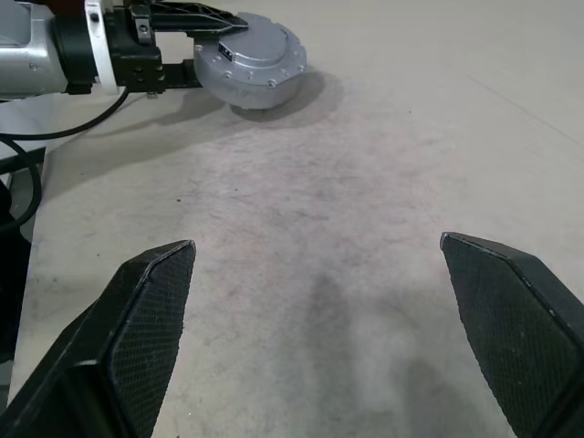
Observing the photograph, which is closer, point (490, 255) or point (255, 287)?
point (490, 255)

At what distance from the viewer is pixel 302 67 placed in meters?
0.298

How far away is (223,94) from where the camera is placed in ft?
0.954

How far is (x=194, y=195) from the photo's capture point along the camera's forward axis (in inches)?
10.82

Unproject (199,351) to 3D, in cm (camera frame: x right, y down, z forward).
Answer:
(-4.9, 7.3, 19.6)

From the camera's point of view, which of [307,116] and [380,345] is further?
[307,116]

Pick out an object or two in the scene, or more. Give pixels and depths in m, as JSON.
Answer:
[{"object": "lid", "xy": [259, 48], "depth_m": 0.282}]

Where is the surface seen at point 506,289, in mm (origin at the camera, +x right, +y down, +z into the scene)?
(44, 14, 73)

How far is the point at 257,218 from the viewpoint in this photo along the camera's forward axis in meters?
0.252

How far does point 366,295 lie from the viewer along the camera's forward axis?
203 millimetres

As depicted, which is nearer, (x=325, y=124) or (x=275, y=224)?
(x=275, y=224)

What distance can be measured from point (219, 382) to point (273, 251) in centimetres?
8.3

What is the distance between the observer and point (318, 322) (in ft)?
0.643

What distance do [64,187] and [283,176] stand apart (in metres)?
0.184

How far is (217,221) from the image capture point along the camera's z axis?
0.256 m

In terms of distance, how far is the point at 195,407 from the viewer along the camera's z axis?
17.9 centimetres

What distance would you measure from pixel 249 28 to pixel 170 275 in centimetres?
26.7

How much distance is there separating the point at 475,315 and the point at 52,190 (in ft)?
1.062
